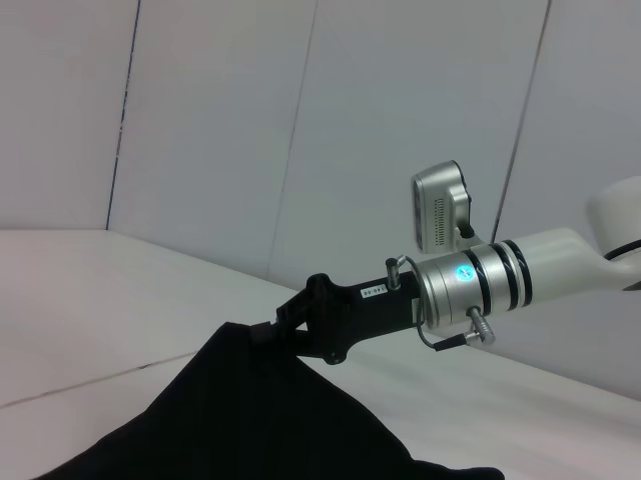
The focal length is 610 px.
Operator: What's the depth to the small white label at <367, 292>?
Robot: 19.8 inches
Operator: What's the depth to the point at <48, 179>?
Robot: 43.7 inches
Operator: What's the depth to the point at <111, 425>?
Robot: 18.9 inches
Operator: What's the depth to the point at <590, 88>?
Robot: 33.2 inches
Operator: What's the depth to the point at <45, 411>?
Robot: 18.9 inches
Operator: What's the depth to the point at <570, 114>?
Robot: 33.7 inches
